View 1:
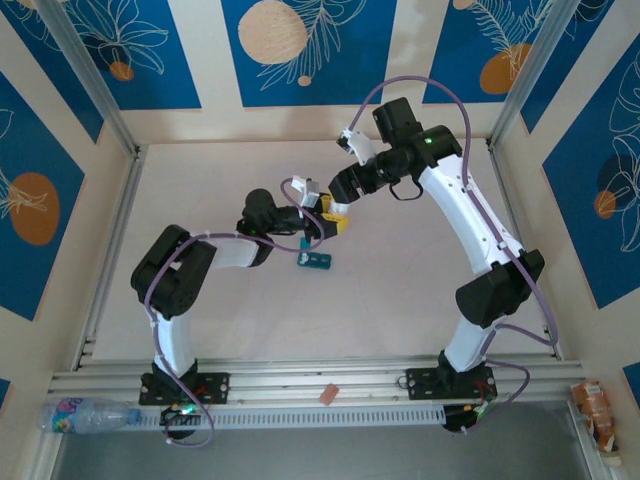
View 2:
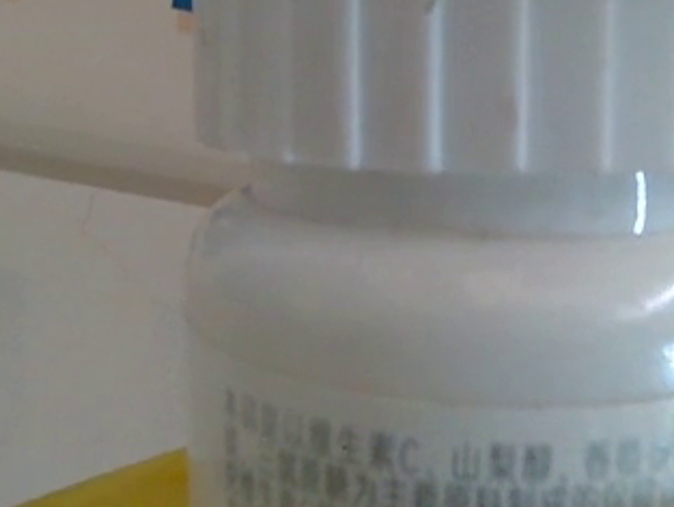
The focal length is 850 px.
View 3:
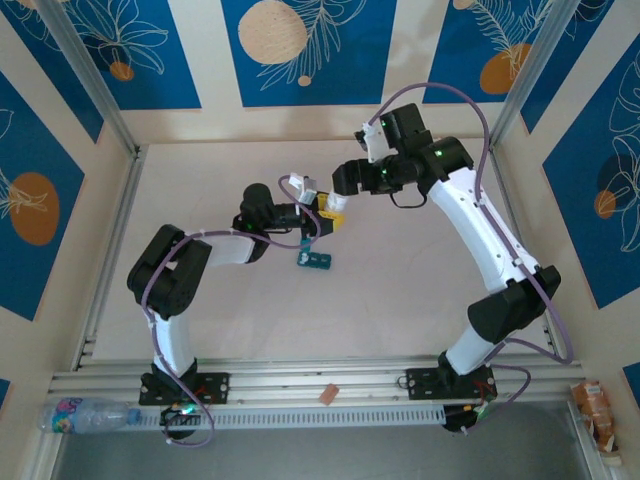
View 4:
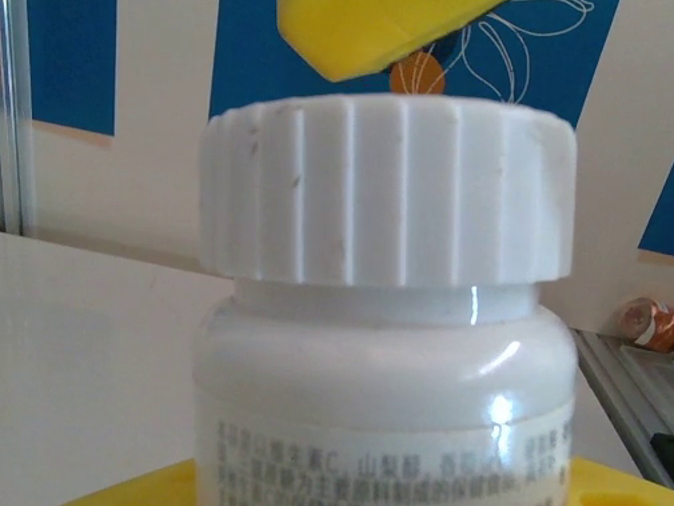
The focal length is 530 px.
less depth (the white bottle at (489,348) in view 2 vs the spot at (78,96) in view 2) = The white bottle at (489,348) in view 2.
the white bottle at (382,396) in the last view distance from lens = 43 millimeters.
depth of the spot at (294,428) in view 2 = 48 millimeters.
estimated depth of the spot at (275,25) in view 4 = 586 millimeters.
